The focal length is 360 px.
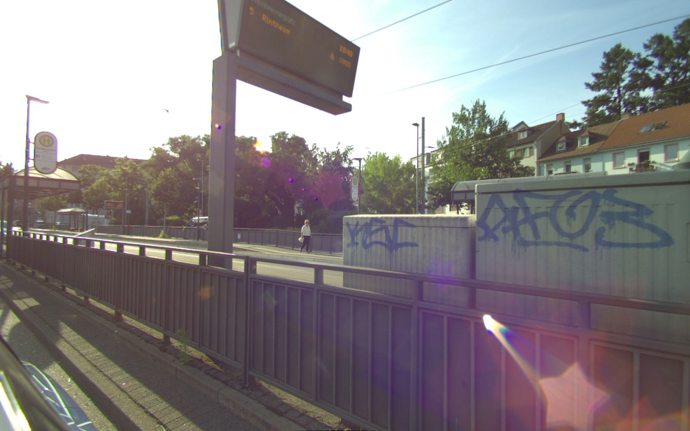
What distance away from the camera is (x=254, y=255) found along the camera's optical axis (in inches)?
686

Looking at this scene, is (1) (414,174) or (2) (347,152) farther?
(2) (347,152)

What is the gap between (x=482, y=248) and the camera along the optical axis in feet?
75.3

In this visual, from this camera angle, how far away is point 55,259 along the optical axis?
22.5 ft

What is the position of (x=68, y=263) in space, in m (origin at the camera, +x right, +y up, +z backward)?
(-4.61, -0.82, -6.10)

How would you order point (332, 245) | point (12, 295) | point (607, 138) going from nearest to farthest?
point (12, 295), point (332, 245), point (607, 138)

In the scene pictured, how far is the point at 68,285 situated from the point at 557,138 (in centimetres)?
5593

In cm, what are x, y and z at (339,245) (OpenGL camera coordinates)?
(-2, -151, -1774)

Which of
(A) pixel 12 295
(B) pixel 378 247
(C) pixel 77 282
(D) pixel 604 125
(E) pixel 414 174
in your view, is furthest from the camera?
(D) pixel 604 125

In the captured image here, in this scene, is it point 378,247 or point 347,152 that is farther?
point 347,152

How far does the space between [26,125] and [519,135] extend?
54.7 meters

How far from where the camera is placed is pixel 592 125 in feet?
168

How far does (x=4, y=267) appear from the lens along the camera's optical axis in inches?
386

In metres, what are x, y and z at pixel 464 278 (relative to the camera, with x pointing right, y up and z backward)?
(3.62, -1.82, -10.38)

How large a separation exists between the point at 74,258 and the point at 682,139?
46832 millimetres

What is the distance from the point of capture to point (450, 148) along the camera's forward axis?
42722 mm

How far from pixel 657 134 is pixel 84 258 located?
156ft

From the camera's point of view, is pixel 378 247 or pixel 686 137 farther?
pixel 686 137

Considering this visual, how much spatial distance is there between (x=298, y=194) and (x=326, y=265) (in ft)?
92.4

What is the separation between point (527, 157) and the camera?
48.7 m

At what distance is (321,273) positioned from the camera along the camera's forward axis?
1135 centimetres

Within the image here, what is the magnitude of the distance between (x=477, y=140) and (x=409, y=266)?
35414mm

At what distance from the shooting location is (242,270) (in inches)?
465
